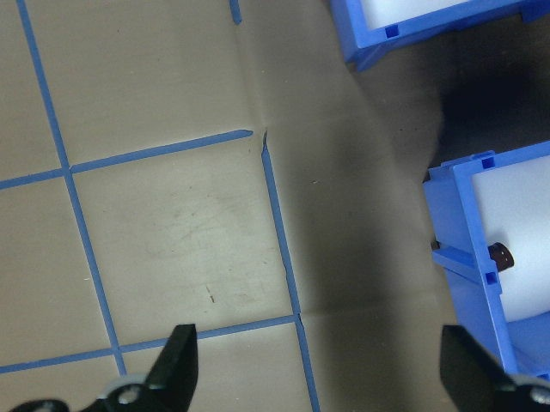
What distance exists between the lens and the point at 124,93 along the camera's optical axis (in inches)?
18.54

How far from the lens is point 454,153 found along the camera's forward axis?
46.7cm

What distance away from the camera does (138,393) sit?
102 mm

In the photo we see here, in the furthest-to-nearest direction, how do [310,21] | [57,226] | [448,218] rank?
[57,226]
[310,21]
[448,218]

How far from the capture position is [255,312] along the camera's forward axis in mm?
504

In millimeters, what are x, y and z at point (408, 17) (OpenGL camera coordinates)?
(142, 207, -435)

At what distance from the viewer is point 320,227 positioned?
0.485 meters

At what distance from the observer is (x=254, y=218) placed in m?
0.487

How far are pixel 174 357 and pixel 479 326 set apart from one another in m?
0.368

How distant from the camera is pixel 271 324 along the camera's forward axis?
0.506 m

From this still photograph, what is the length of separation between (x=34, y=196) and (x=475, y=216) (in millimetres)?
498

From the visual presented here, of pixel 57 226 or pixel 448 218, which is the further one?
pixel 57 226

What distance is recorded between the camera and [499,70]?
0.452 metres

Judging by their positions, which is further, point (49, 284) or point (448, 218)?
point (49, 284)

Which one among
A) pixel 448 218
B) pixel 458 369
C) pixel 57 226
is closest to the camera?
pixel 458 369

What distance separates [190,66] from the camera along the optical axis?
46.4 cm

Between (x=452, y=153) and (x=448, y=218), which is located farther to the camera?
(x=452, y=153)

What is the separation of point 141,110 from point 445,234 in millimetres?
378

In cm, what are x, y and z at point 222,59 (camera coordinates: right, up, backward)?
(-6.5, 17.0, -46.1)

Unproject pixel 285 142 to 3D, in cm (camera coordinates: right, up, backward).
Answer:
(0.8, 7.6, -47.2)

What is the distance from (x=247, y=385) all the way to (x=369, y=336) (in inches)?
6.80

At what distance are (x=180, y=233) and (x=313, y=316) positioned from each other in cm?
19.7

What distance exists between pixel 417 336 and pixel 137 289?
35.9 cm
